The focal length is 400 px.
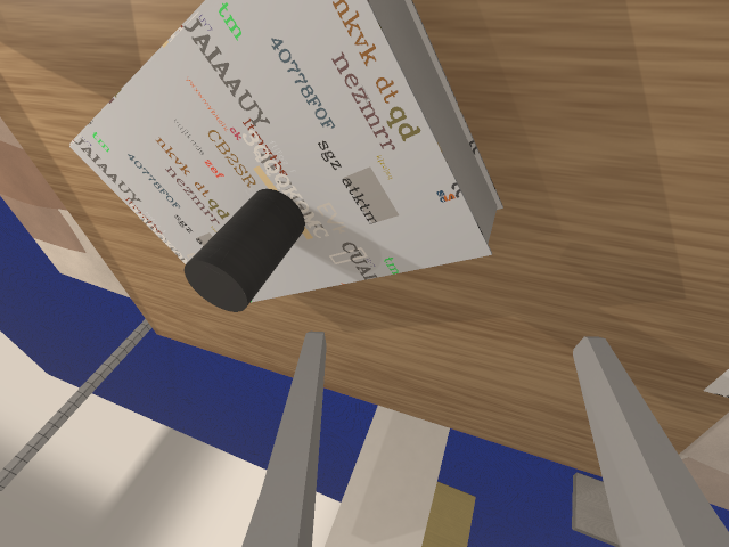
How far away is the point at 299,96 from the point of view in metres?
0.14

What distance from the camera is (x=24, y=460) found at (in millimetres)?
1701

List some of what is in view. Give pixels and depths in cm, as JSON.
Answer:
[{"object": "cylinder", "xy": [246, 251], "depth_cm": 15.3}, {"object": "book", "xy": [301, 138], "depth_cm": 15.2}]

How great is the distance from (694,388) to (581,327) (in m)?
0.07

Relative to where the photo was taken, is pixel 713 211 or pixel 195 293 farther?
pixel 195 293

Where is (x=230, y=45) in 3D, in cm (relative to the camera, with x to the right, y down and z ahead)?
(-4.5, -7.7, 13.6)

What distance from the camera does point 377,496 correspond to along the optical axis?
1.68 meters

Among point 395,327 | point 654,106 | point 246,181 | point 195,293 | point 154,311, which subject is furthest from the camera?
point 154,311

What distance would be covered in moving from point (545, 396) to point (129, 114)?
279 mm

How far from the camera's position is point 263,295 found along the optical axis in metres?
0.24

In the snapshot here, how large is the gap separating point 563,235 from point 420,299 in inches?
3.50

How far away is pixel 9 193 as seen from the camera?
1.116 ft

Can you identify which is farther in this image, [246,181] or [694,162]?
[246,181]

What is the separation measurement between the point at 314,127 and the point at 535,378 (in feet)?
0.67

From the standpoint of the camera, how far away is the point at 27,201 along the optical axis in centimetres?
33.8

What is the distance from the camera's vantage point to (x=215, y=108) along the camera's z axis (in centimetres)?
15.7

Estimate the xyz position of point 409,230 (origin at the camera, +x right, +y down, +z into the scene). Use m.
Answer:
(0.018, -0.017, 0.164)

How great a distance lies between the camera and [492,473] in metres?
2.35
